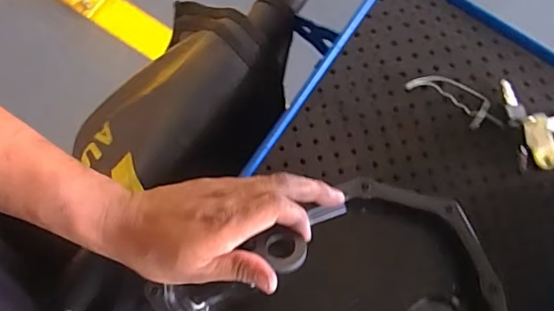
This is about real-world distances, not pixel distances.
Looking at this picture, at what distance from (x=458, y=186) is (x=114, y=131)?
345 millimetres

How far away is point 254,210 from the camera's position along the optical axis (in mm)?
355

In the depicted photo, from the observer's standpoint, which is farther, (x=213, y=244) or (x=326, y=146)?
(x=326, y=146)

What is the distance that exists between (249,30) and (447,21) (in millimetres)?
188

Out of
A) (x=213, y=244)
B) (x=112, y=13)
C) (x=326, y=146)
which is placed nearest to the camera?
(x=213, y=244)

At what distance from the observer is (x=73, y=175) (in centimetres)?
36.1

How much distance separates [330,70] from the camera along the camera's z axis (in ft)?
1.556

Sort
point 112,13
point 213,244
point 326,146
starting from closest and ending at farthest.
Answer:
point 213,244 < point 326,146 < point 112,13

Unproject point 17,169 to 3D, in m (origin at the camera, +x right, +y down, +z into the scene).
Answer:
(-0.182, 0.010, 0.342)

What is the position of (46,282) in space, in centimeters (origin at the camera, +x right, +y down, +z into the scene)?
(-21.5, 11.8, 44.6)

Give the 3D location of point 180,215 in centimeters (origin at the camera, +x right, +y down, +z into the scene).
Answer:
(-7.0, 4.3, 35.6)

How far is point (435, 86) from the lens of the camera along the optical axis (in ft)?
1.542

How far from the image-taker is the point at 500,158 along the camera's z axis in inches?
18.23

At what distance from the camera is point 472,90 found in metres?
0.475

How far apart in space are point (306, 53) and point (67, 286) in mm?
346

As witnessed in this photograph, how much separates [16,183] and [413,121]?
0.333 m

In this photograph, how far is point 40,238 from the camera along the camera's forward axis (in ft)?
1.516

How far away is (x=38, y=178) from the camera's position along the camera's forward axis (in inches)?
13.57

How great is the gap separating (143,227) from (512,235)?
0.312 metres

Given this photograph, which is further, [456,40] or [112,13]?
[112,13]

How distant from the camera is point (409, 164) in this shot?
0.458 m

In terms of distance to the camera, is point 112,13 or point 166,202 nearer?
point 166,202

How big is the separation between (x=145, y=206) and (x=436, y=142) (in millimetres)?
264
